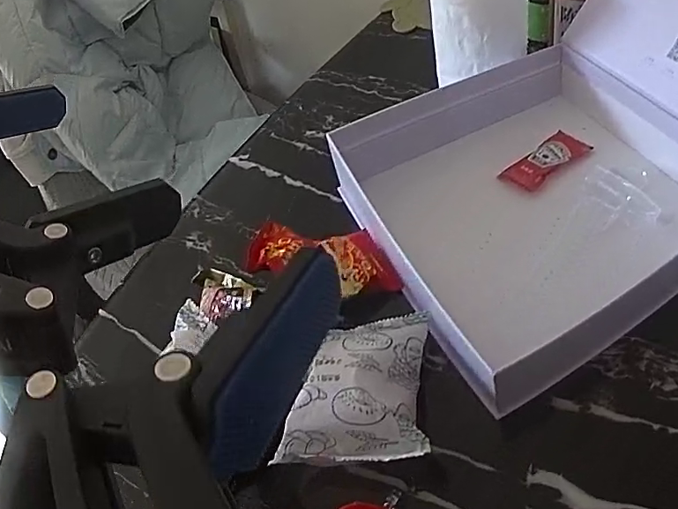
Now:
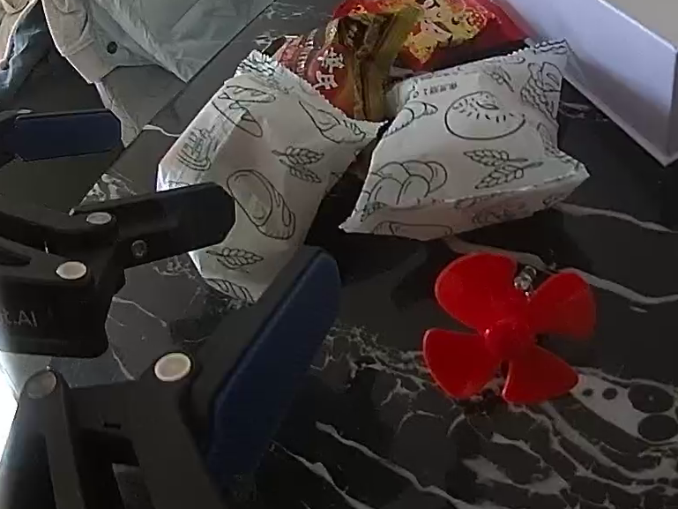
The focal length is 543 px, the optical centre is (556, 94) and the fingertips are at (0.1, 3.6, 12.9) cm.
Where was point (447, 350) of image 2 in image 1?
out of view
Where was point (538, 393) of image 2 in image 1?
out of view
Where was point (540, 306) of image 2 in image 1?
out of view
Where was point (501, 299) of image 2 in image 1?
out of view
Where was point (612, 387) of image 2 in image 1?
out of view
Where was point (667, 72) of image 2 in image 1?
[489, 380]
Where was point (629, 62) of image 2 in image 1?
[466, 357]
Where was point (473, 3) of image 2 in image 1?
[359, 258]
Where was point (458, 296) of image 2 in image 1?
out of view
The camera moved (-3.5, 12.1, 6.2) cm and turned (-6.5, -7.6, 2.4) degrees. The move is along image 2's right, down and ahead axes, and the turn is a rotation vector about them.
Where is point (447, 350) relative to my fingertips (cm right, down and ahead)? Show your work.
In image 1: out of view, so can't triangulate
Estimated depth ≈ 14.7 cm
Right of the camera ≈ -3.3 cm
Down from the camera ≈ 7.6 cm
From the fingertips = (right, down, depth) − fingertips = (-3.3, 7.6, 14.7) − (0.1, 3.6, 12.9) = (-3.4, 4.0, 1.8) cm
If I closed now, would that point be between the fingertips? no
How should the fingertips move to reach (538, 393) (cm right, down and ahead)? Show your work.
In image 1: out of view, so can't triangulate
Estimated depth ≈ 15.1 cm
Right of the camera ≈ -0.6 cm
Down from the camera ≈ 9.3 cm
From the fingertips = (right, down, depth) − fingertips = (-0.6, 9.3, 15.1) − (0.1, 3.6, 12.9) = (-0.7, 5.7, 2.2) cm
If I closed now, would that point be between the fingertips? no
